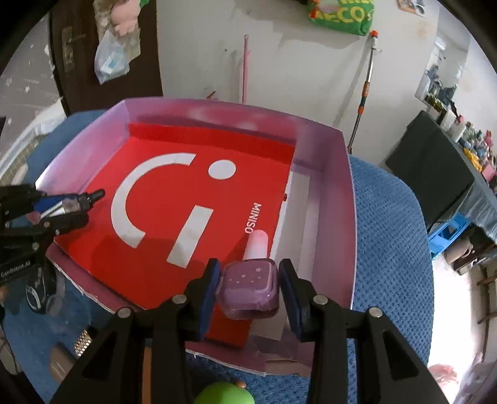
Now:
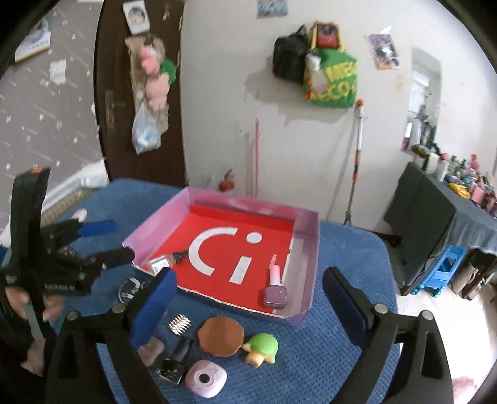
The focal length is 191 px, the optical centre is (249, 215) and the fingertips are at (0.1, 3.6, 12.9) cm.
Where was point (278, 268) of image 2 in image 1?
[264, 237]
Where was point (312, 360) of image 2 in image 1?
out of view
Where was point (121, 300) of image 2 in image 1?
[27, 298]
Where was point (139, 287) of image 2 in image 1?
[41, 278]
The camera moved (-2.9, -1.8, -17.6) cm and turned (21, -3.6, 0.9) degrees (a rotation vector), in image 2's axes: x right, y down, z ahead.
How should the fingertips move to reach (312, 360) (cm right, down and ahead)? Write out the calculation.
In image 1: out of view, so can't triangulate
Depth by eye ≈ 19.6 cm
Right of the camera ≈ 8.8 cm
Down from the camera ≈ 20.0 cm
From the fingertips = (right, down, depth) - fingertips = (8.8, 20.0, 19.6) - (0.1, 3.6, 12.9) = (8.7, 16.4, 6.7) cm
Between the fingers? no
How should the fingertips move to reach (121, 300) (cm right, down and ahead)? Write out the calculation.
In image 1: (27, 298)
Lens distortion: too large to triangulate
Depth by eye ≈ 23.0 cm
Right of the camera ≈ -20.1 cm
Down from the camera ≈ 13.4 cm
From the fingertips = (right, down, depth) - fingertips = (-20.1, 13.4, 23.0) - (0.1, 3.6, 12.9) = (-20.2, 9.8, 10.1) cm
Between the fingers? no
